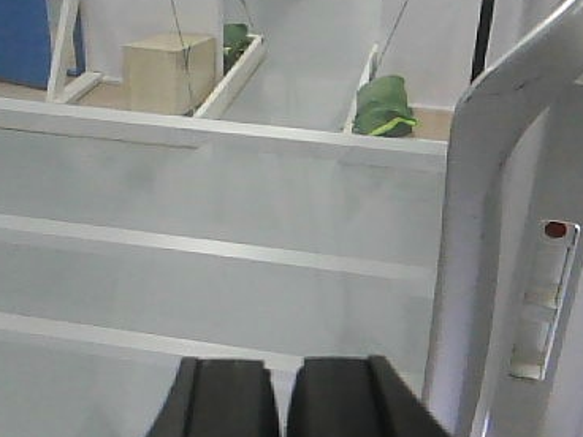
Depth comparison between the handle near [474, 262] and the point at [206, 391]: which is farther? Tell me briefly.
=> The handle near [474, 262] is the more distant one.
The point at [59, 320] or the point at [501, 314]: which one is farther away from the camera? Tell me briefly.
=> The point at [59, 320] is deeper.
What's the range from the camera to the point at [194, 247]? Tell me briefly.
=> Roughly 39 cm.
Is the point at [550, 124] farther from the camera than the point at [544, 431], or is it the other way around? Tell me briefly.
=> It's the point at [544, 431].
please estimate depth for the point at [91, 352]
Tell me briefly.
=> 41 cm, roughly.
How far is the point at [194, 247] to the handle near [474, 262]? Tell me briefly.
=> Somewhere around 14 cm.
